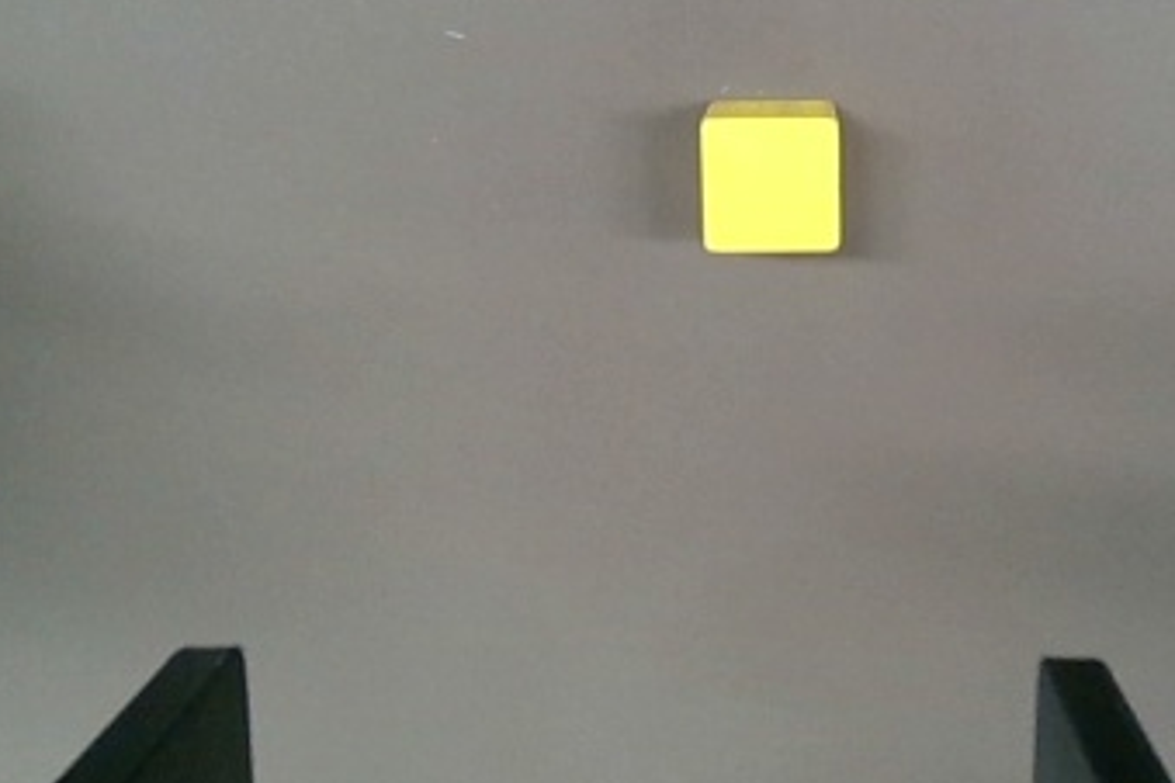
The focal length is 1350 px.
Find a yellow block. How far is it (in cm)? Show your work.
Location: (771, 147)
Edges: (771, 102), (771, 251)
Span in pixels = 251 − 102 = 149 px
Real span ≈ 5.4 cm
Distance = focal length × real span ÷ span in pixels = 1350 × 5.4 ÷ 149 = 48.9 cm
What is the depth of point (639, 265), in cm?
54.5
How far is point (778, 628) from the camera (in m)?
0.58
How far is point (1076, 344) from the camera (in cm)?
54.5
